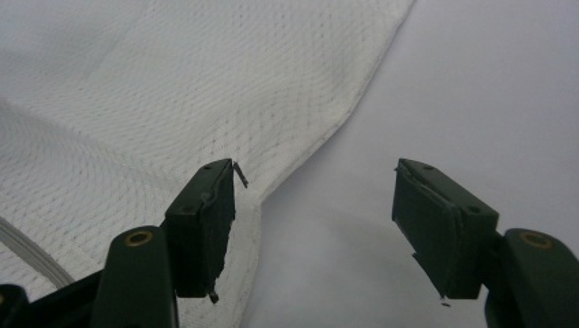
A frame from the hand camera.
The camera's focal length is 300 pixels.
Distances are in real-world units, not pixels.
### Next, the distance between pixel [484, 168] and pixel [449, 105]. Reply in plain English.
Pixel [449, 105] lies at a distance from pixel [484, 168] of about 41 millimetres.

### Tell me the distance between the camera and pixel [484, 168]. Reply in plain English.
Pixel [484, 168] appears at a camera distance of 155 millimetres.

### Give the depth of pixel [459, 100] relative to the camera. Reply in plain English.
In this image, the depth of pixel [459, 100] is roughly 172 millimetres.

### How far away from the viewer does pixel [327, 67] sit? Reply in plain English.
The distance from the camera to pixel [327, 67] is 194 millimetres.

